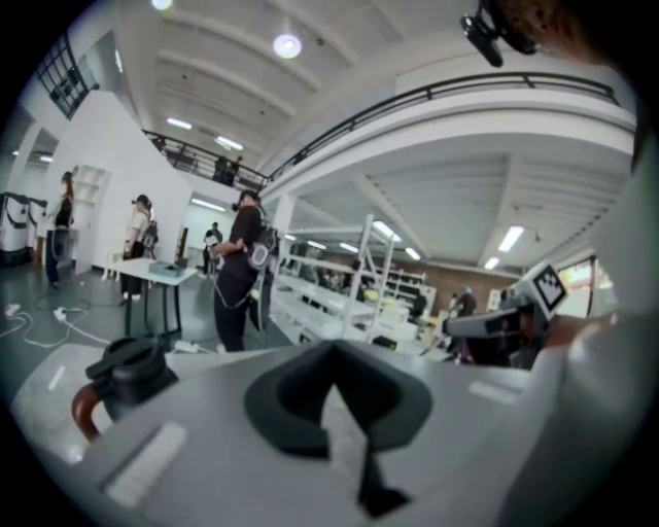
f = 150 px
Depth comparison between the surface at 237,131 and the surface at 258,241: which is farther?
The surface at 237,131.
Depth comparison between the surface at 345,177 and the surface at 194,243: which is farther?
The surface at 194,243.
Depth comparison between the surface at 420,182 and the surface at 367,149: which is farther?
The surface at 420,182.
